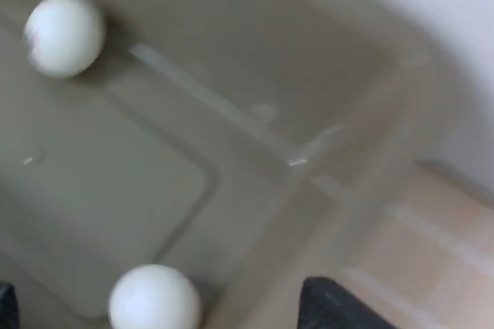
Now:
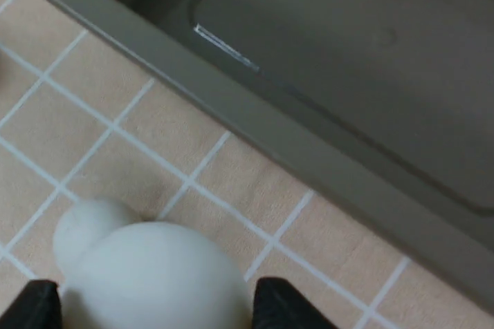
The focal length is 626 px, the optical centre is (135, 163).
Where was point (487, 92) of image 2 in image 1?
[115, 211]
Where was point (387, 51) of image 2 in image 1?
[35, 170]
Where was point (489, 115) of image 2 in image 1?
[113, 233]
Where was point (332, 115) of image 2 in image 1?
out of view
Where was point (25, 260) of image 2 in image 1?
out of view
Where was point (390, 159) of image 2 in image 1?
[23, 277]
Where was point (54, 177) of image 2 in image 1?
out of view
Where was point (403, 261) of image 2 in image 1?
out of view
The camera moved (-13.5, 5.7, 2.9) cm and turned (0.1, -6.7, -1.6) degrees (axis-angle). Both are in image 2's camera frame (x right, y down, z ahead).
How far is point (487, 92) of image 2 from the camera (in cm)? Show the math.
Match in image 1: (115, 211)
Lens distortion: small
Corrected for the turn = (115, 211) rotated by (-0.1, 6.7, 1.6) degrees = (187, 213)
Disparity in x = 187 − 487 = -300 px
Pixels from centre = 187 − 135 = 52 px
Depth = (focal length × move right − pixels from centre × move ahead) / disparity = (626 × (-13.5) − 52 × 2.9) / (-300) = (-8451 − 150.8) / (-300) = -8601.8 / (-300) = 28.7 cm
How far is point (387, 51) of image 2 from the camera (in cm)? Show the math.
Match in image 1: (35, 170)
Lens distortion: small
Corrected for the turn = (35, 170) rotated by (-0.1, 6.7, 1.6) degrees = (109, 169)
Disparity in x = 109 − 387 = -278 px
Pixels from centre = 109 − 135 = -26 px
Depth = (focal length × move right − pixels from centre × move ahead) / disparity = (626 × (-13.5) − (-26) × 2.9) / (-278) = (-8451 − (-75.4)) / (-278) = -8375.6 / (-278) = 30.1 cm
